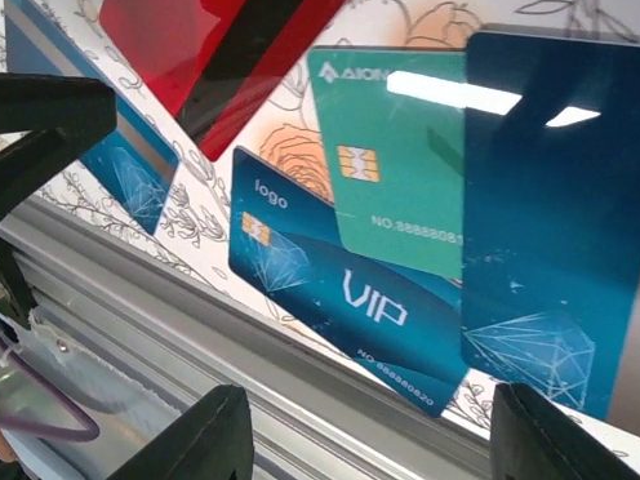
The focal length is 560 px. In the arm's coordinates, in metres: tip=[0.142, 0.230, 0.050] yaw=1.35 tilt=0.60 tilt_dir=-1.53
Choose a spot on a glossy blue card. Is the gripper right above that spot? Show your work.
Glossy blue card: pixel (378, 307)
Where the gripper would land: (487, 274)
Offset right in the image ≈ -0.030 m
Offset up in the image ≈ -0.025 m
Image right, in the arm's axes = (cos(yaw), sin(yaw)) = (cos(1.35), sin(1.35)) = (0.219, 0.976)
Image up, in the arm's axes = (-sin(yaw), cos(yaw)) = (-0.976, 0.219)
Move = offset right × image right + offset up × image up = -0.030 × (0.219, 0.976) + (-0.025) × (-0.976, 0.219) = (0.018, -0.035) m
Target = tip + move = (0.142, 0.230) + (0.018, -0.035) = (0.160, 0.195) m
Length of the move = √(0.018² + (-0.035)²) = 0.039 m
Lined up (within 0.02 m)? 0.039 ≥ 0.02, so no
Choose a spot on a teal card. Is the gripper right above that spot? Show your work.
Teal card: pixel (390, 98)
Where the gripper would land: (487, 274)
Offset right in the image ≈ -0.025 m
Offset up in the image ≈ 0.037 m
Image right, in the arm's axes = (cos(yaw), sin(yaw)) = (cos(1.35), sin(1.35)) = (0.219, 0.976)
Image up, in the arm's axes = (-sin(yaw), cos(yaw)) = (-0.976, 0.219)
Move = offset right × image right + offset up × image up = -0.025 × (0.219, 0.976) + 0.037 × (-0.976, 0.219) = (-0.042, -0.016) m
Target = tip + move = (0.142, 0.230) + (-0.042, -0.016) = (0.100, 0.214) m
Length of the move = √((-0.042)² + (-0.016)²) = 0.045 m
Lined up (within 0.02 m)? 0.045 ≥ 0.02, so no
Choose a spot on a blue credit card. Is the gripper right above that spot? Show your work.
Blue credit card: pixel (130, 160)
Where the gripper would land: (487, 274)
Offset right in the image ≈ -0.134 m
Offset up in the image ≈ -0.006 m, ignoring height (the point only appears above the landing spot because of the viewpoint)
Image right, in the arm's axes = (cos(yaw), sin(yaw)) = (cos(1.35), sin(1.35)) = (0.219, 0.976)
Image up, in the arm's axes = (-sin(yaw), cos(yaw)) = (-0.976, 0.219)
Move = offset right × image right + offset up × image up = -0.134 × (0.219, 0.976) + (-0.006) × (-0.976, 0.219) = (-0.023, -0.132) m
Target = tip + move = (0.142, 0.230) + (-0.023, -0.132) = (0.119, 0.098) m
Length of the move = √((-0.023)² + (-0.132)²) = 0.134 m
Lined up (within 0.02 m)? 0.134 ≥ 0.02, so no
